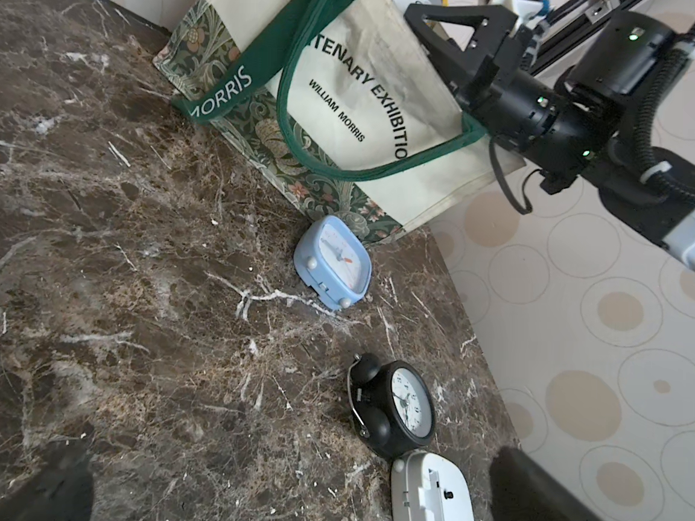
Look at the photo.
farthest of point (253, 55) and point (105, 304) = point (253, 55)
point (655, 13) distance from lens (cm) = 72
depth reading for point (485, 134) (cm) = 39
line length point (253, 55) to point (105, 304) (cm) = 25
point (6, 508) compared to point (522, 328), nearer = point (6, 508)
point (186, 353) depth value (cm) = 31
